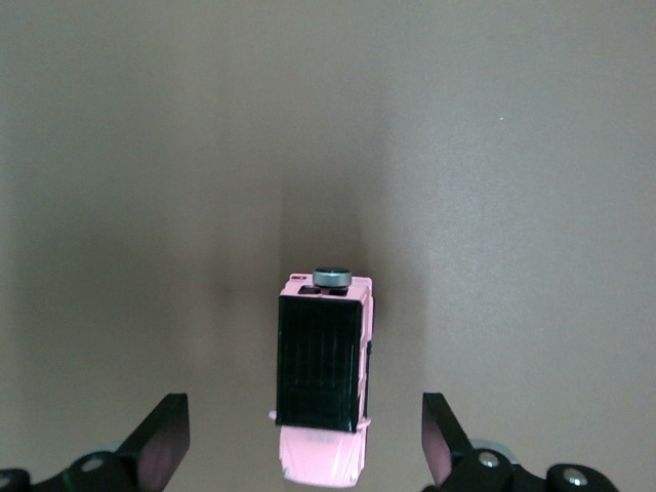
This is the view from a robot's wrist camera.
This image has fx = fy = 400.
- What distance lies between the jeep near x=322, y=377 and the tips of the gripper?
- I'd put it at 36 millimeters.
